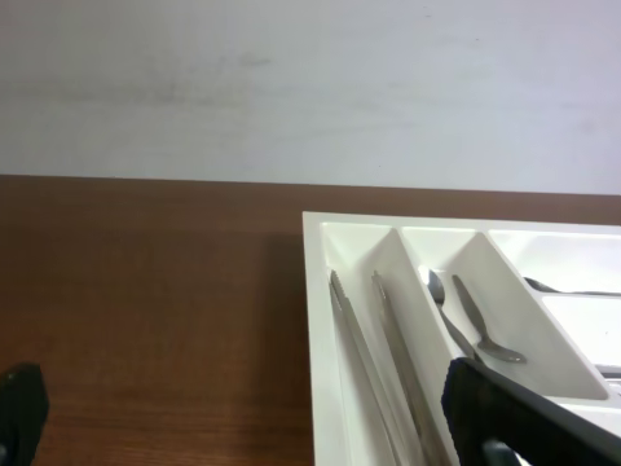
Query: What's the left-right separation from the fingertips to the utensil at x=498, y=351?
A) 19.7 centimetres to the left B) 19.7 centimetres to the right
Result: B)
Query: How far should the end effector advance along its axis to be level with the utensil at x=498, y=351?
A) 8.7 centimetres B) 18.4 centimetres
Result: B)
